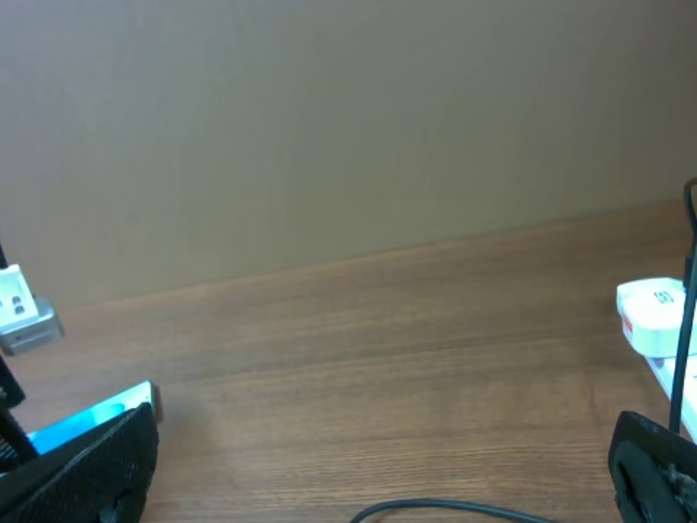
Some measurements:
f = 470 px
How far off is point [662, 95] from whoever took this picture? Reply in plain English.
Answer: Roughly 0.501 m from the viewpoint.
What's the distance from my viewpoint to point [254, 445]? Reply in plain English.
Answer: Maybe 0.375 m.
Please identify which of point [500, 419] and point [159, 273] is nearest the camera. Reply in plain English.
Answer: Point [500, 419], I think.
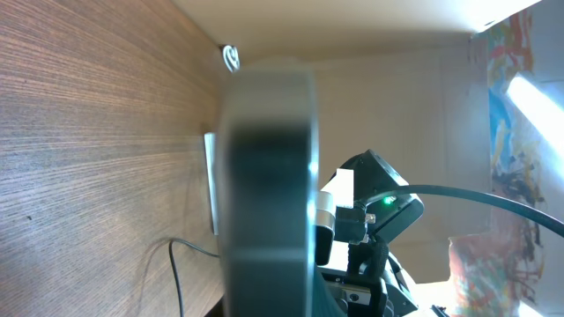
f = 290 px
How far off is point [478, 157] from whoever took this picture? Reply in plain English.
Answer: Roughly 0.922 m from the viewpoint.
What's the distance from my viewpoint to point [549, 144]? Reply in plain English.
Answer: Maybe 2.370 m.
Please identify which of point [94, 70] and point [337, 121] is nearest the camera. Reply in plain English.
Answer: Point [94, 70], I think.
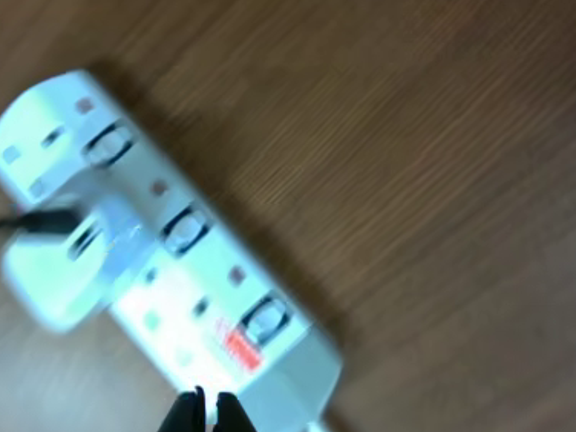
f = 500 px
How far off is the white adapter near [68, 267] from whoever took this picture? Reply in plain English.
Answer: Roughly 0.188 m from the viewpoint.
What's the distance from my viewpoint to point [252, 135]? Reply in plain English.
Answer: Maybe 0.235 m.
